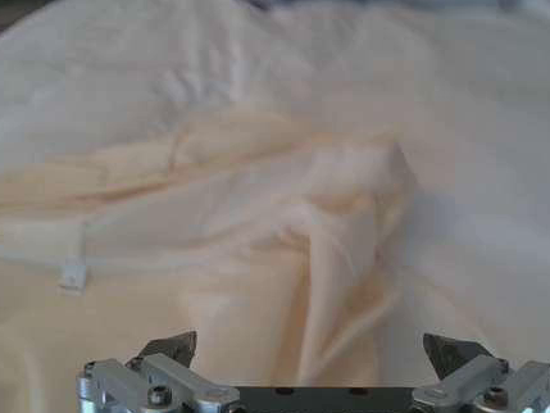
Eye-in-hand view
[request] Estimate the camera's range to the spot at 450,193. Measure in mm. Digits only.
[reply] 377
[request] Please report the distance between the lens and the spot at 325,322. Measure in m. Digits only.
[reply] 0.24
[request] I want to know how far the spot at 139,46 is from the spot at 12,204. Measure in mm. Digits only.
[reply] 315
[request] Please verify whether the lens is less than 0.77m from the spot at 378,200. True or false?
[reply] True.
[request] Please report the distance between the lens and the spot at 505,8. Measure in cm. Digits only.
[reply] 69
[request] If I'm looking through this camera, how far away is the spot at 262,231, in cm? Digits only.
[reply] 34
